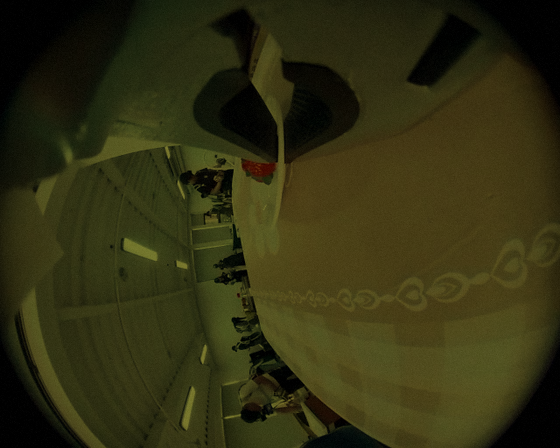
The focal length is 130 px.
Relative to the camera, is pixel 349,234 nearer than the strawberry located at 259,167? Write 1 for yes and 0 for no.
1
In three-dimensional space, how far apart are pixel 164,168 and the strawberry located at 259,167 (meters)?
4.86m
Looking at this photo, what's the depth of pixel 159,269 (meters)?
2.60m
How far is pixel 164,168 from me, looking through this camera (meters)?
3.06m
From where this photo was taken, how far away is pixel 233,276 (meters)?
3.48m
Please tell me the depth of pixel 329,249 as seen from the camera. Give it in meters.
0.11m
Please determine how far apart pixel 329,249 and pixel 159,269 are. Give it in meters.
4.13m
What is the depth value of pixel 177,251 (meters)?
3.82m
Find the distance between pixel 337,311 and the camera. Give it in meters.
0.10m
